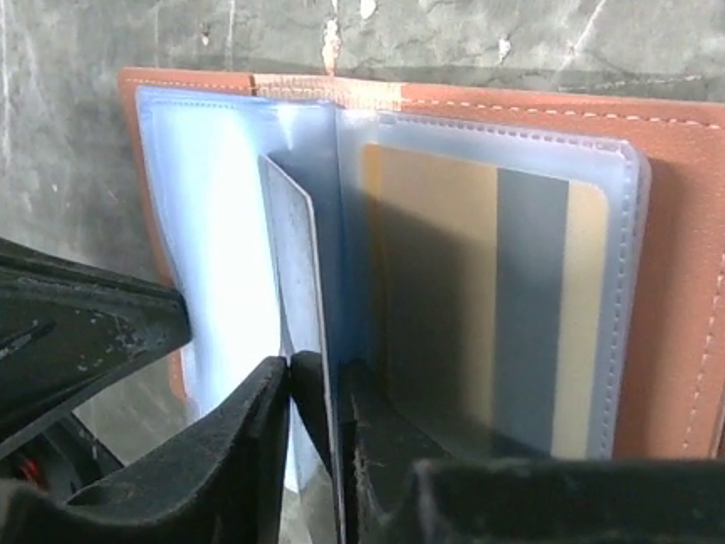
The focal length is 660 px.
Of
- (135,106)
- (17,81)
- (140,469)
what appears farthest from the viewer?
(17,81)

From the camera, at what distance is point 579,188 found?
3.79 inches

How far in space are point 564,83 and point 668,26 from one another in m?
0.02

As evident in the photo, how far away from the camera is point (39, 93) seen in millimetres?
237

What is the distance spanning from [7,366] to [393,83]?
126 millimetres

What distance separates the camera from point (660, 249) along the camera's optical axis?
0.306 feet

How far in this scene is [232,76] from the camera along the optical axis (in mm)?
156

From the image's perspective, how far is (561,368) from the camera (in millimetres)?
108

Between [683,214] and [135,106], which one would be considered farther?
[135,106]

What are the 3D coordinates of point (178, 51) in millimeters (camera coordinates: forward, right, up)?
(170, -47, 57)

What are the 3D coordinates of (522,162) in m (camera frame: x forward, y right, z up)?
(0.103, 0.025, 0.017)

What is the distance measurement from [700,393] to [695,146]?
0.115 feet

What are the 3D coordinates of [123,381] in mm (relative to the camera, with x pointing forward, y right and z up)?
(257, -95, -44)

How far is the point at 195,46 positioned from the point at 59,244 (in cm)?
13.5

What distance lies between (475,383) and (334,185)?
0.05 metres

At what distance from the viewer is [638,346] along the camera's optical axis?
100 millimetres

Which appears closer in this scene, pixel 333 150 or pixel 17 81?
pixel 333 150

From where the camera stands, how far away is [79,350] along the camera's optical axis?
17.6 cm

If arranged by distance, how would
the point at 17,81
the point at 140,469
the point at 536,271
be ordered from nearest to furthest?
the point at 140,469
the point at 536,271
the point at 17,81

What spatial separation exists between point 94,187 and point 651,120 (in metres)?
0.19

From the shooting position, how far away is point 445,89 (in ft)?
0.37

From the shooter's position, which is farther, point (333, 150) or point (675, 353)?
point (333, 150)

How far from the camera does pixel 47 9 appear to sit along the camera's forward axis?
0.706 feet
